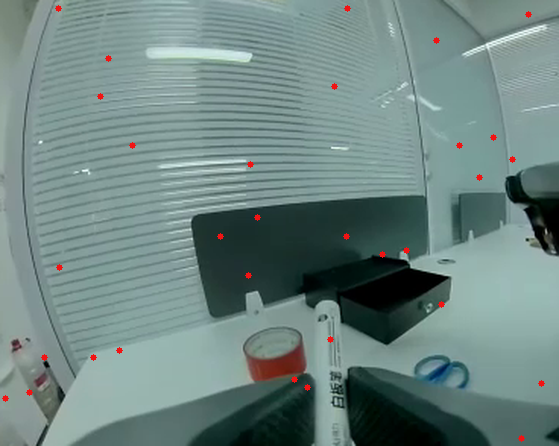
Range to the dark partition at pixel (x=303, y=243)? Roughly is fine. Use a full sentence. The estimated depth of the dark partition at pixel (x=303, y=243) from the camera is 57 cm.
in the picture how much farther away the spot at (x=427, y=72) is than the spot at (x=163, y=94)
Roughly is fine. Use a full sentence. The difference in camera distance, the spot at (x=427, y=72) minus the spot at (x=163, y=94), is 35 cm.
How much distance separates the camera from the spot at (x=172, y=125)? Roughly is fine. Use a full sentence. In this image, the depth of the spot at (x=172, y=125) is roughly 50 cm.
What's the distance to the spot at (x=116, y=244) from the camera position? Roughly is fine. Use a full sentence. The camera is separated from the spot at (x=116, y=244) by 45 cm.
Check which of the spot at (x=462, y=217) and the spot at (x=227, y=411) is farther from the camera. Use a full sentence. Between the spot at (x=462, y=217) and the spot at (x=227, y=411), the more distant from the lens is the spot at (x=462, y=217).
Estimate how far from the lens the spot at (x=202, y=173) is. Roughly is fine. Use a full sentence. Seen from the camera, the spot at (x=202, y=173) lies at a depth of 52 cm.
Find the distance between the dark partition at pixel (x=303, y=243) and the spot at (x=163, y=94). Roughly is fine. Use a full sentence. The straight-line distance between the dark partition at pixel (x=303, y=243) and the spot at (x=163, y=94) is 48 cm.
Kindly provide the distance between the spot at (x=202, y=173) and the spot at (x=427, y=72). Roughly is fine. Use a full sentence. The spot at (x=427, y=72) lies at a distance from the spot at (x=202, y=173) of about 107 cm.
